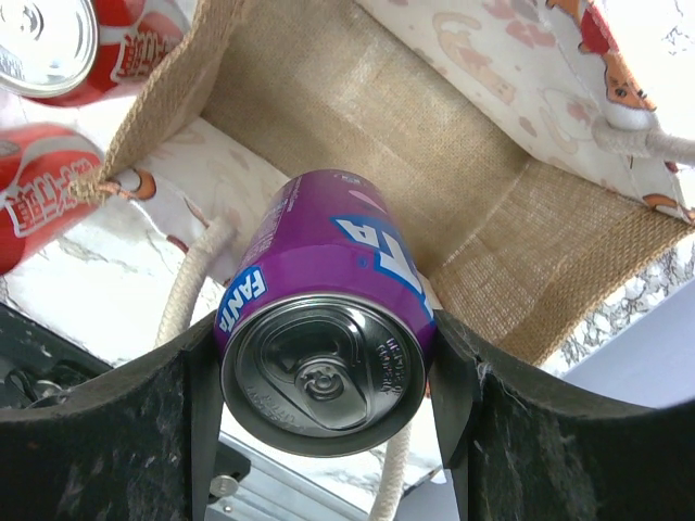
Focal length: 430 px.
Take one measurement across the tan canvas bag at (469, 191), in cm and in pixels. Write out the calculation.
Actual span ≈ 20.1 cm
Edge pixels: (152, 76), (653, 259)
Span in pixels = √((653 - 152)² + (259 - 76)²) = 533 px
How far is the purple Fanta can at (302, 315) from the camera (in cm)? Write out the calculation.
Actual span ≈ 5.9 cm
Edge pixels: (215, 327), (426, 300)
Span in pixels = √((426 - 215)² + (327 - 300)²) = 213 px
Distance from the camera = focal length × actual span / span in pixels = 430 × 5.9 / 213 = 11.9 cm
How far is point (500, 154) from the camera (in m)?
0.304
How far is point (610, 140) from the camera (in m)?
0.171
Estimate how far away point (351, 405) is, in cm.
11.6
